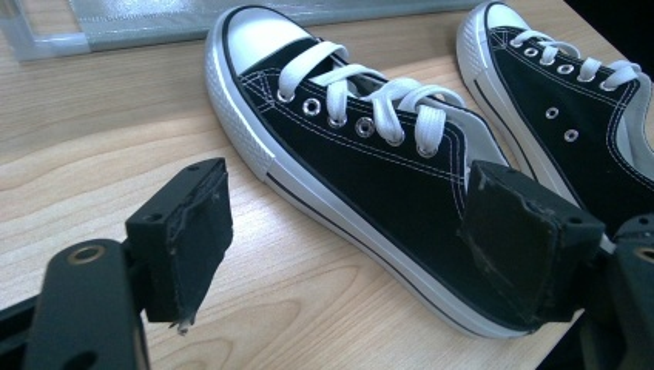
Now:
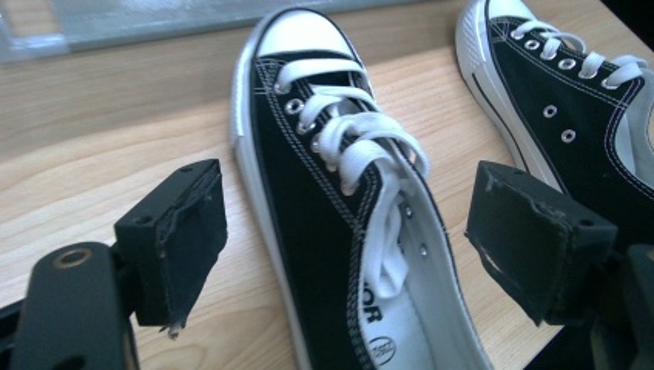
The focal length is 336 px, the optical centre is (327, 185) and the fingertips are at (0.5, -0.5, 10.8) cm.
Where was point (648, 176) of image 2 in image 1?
[649, 172]
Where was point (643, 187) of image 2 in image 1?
[647, 181]
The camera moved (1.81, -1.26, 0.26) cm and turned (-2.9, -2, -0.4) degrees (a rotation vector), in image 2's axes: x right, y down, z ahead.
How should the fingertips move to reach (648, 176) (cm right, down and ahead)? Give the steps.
In image 1: (649, 172)
Lens distortion: small
Without the rotation = (649, 172) rotated by (2.9, 2, 0.4) degrees = (674, 157)
Parallax in x = 674 - 648 = 26 px
Pixels from centre = 674 - 327 = 347 px
Depth = (focal length * move right - pixels from centre * move ahead) / parallax = (336 * 1.81 - 347 * 0.26) / 26 = (608.16 - 90.22) / 26 = 517.94 / 26 = 19.9 cm
Right of the camera: about 19.2 cm
Down from the camera: about -0.5 cm
Offset = (right, down, depth) - fingertips = (19.2, -0.5, 19.9) - (0.5, -0.5, 10.8) = (18.7, 0.0, 9.1) cm
Would closing now pinch that exact spot? no
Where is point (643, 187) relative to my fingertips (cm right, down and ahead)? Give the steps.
In image 1: (647, 181)
Lens distortion: small
Without the rotation = (647, 181) rotated by (2.9, 2, 0.4) degrees = (671, 166)
Parallax in x = 671 - 643 = 28 px
Pixels from centre = 671 - 327 = 344 px
Depth = (focal length * move right - pixels from centre * move ahead) / parallax = (336 * 1.81 - 344 * 0.26) / 28 = (608.16 - 89.44) / 28 = 518.72 / 28 = 18.5 cm
Right of the camera: about 17.6 cm
Down from the camera: about 0.1 cm
Offset = (right, down, depth) - fingertips = (17.6, 0.1, 18.5) - (0.5, -0.5, 10.8) = (17.1, 0.6, 7.7) cm
Would closing now pinch that exact spot? no
